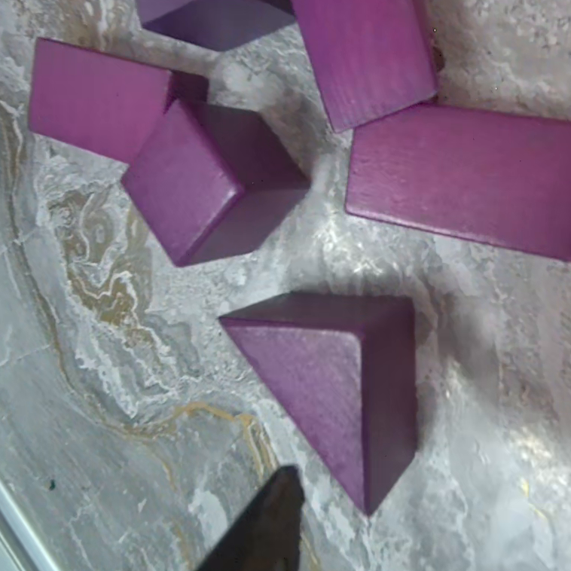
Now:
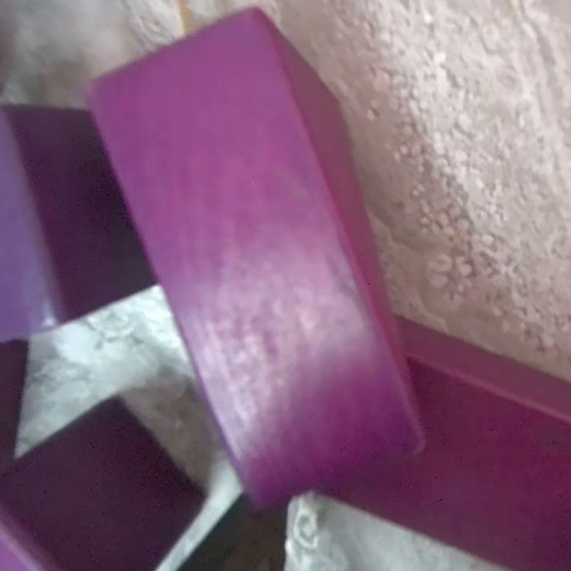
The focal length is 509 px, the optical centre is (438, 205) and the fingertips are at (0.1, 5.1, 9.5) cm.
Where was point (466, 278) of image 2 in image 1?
out of view
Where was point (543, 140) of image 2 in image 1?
out of view
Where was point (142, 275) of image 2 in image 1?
[278, 7]
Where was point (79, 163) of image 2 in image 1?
out of view
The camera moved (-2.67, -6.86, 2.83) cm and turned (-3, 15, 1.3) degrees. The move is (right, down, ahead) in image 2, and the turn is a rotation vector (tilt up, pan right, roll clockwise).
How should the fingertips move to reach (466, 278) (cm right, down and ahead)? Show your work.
In image 1: out of view, so can't triangulate
Depth by eye ≈ 9.7 cm
Right of the camera = (x − centre x) × depth / focal length = (466 − 438) × 9.7 / 509 = 0.5 cm
Down from the camera = (y − centre y) × depth / focal length = (278 − 205) × 9.7 / 509 = 1.4 cm
Offset = (right, down, depth) − fingertips = (0.5, 1.4, 9.7) − (0.1, 5.1, 9.5) = (0.4, -3.7, 0.2) cm
Between the fingers? no
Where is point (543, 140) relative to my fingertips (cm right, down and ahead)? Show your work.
In image 1: out of view, so can't triangulate
Depth by eye ≈ 9.3 cm
Right of the camera = (x − centre x) × depth / focal length = (543 − 438) × 9.3 / 509 = 1.9 cm
Down from the camera = (y − centre y) × depth / focal length = (140 − 205) × 9.3 / 509 = -1.2 cm
Offset = (right, down, depth) − fingertips = (1.9, -1.2, 9.3) − (0.1, 5.1, 9.5) = (1.8, -6.3, -0.2) cm
Between the fingers? no
